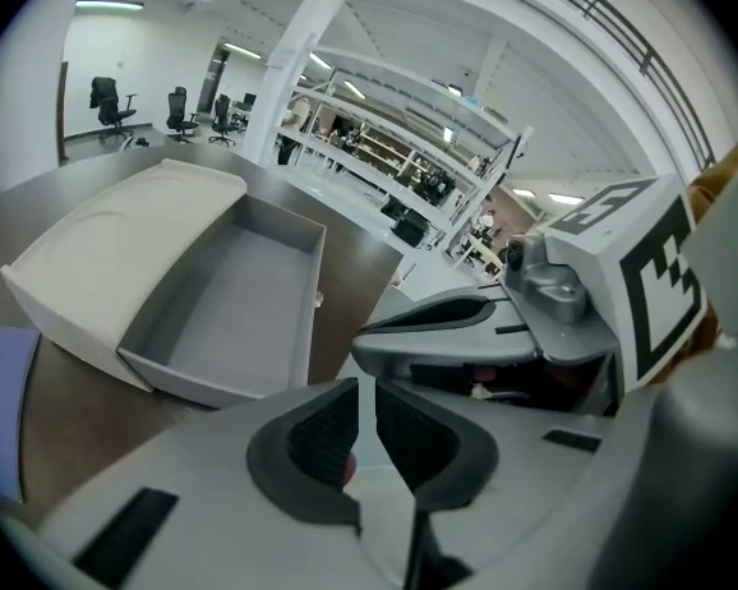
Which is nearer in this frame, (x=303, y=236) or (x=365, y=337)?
(x=365, y=337)

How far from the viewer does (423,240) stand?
1.77 m

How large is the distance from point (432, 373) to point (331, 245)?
0.32 meters

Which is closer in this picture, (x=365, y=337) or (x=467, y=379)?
(x=467, y=379)

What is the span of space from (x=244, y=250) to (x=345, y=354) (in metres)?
0.19

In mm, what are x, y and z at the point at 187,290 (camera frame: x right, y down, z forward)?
(-184, -3, 150)

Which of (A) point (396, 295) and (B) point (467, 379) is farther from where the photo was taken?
(A) point (396, 295)

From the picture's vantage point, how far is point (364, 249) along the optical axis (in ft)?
1.35

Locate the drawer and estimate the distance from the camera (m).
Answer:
(227,300), 0.174 m

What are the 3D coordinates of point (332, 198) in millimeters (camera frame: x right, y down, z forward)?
(-395, -1055, 1939)

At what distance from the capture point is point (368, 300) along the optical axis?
304mm

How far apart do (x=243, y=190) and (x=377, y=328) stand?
0.25 m

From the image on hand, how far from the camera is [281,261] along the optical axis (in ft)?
0.84

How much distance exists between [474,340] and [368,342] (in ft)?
0.19

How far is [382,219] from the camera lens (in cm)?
200.9

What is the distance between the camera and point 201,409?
0.11 m

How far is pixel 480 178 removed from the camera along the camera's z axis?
1298mm

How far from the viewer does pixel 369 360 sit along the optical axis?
11.0cm
